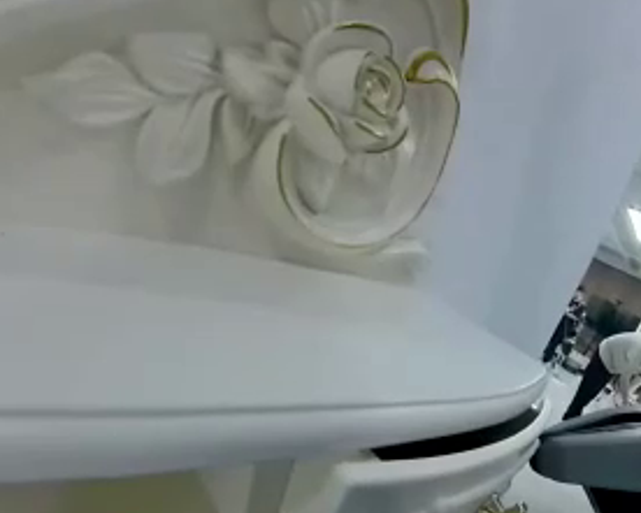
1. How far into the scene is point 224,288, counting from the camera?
Approx. 13.3 centimeters
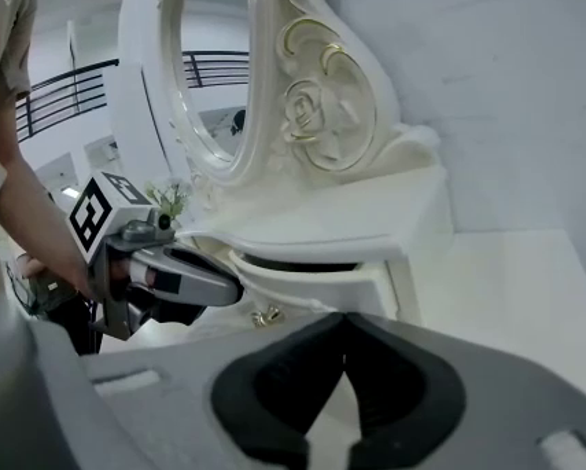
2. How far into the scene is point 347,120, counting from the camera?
Approx. 19.2 centimeters
